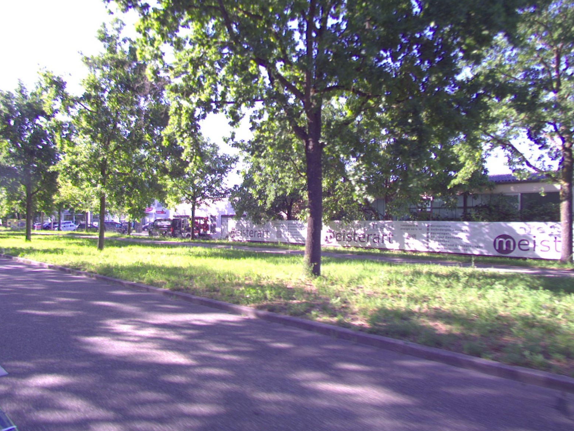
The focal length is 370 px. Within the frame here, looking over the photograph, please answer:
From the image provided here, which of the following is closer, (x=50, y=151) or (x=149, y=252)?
(x=149, y=252)

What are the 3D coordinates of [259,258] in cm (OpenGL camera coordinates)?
(-103, -158, -1400)

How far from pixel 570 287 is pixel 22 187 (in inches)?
1247

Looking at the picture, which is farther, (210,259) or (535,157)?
(535,157)

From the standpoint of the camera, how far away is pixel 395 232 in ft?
69.7

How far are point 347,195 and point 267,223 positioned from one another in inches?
246

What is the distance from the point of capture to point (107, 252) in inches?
645

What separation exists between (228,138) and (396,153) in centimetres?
576

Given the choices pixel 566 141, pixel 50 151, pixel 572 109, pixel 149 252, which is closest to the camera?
pixel 572 109

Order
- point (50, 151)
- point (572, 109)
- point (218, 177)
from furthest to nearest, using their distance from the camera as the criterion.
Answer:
point (218, 177), point (50, 151), point (572, 109)

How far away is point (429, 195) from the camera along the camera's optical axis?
2515 centimetres

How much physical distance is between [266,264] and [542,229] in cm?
1305

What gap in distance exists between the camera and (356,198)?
28.0 ft

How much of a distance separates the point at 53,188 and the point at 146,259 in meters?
13.6

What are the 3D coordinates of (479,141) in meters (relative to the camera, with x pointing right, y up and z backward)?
(4.26, 1.59, -8.36)

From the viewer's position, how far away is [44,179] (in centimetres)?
2299

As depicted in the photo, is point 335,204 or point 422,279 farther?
point 335,204

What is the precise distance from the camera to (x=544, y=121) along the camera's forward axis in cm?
1317

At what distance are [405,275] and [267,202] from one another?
16.2 meters

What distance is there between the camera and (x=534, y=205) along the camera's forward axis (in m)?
21.4

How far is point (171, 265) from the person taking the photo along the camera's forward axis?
12.0 meters

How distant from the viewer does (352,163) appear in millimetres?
8660

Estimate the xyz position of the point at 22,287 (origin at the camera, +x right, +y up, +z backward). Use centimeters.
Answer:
(-619, -163, -840)
